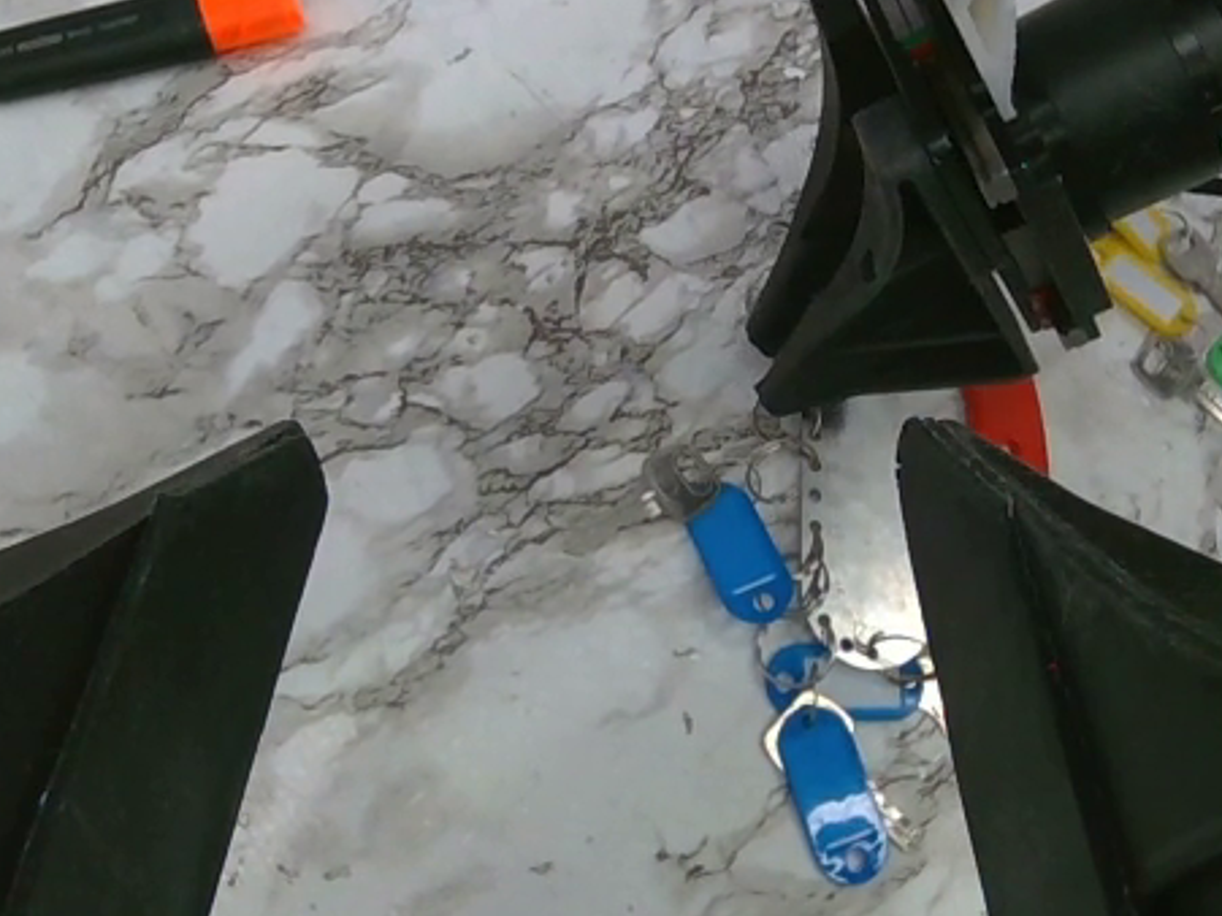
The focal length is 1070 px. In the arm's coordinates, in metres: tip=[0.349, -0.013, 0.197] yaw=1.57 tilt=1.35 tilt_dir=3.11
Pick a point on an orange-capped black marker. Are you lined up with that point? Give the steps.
Orange-capped black marker: pixel (201, 20)
Going straight down, the gripper lands at: (537, 659)
Gap right in the image ≈ -0.124 m
Gap up in the image ≈ 0.202 m
Image right, in the arm's axes = (cos(yaw), sin(yaw)) = (cos(1.57), sin(1.57)) = (0.001, 1.000)
Image up, in the arm's axes = (-sin(yaw), cos(yaw)) = (-1.000, 0.001)
Move = gap right * image right + gap up * image up = -0.124 * (0.001, 1.000) + 0.202 * (-1.000, 0.001) = (-0.202, -0.124) m
New position = tip + move = (0.349, -0.013) + (-0.202, -0.124) = (0.147, -0.137) m
Distance to move = sqrt((-0.202)^2 + (-0.124)^2) = 0.237 m
Lined up (within 0.02 m)? 0.237 >= 0.02, so no
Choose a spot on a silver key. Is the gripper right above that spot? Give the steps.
Silver key: pixel (1188, 256)
Going straight down, the gripper lands at: (537, 659)
Gap right in the image ≈ 0.243 m
Gap up in the image ≈ 0.153 m
Image right, in the arm's axes = (cos(yaw), sin(yaw)) = (cos(1.57), sin(1.57)) = (0.001, 1.000)
Image up, in the arm's axes = (-sin(yaw), cos(yaw)) = (-1.000, 0.001)
Move = gap right * image right + gap up * image up = 0.243 * (0.001, 1.000) + 0.153 * (-1.000, 0.001) = (-0.153, 0.243) m
New position = tip + move = (0.349, -0.013) + (-0.153, 0.243) = (0.196, 0.230) m
Distance to move = sqrt((-0.153)^2 + 0.243^2) = 0.287 m
Lined up (within 0.02 m)? 0.287 >= 0.02, so no
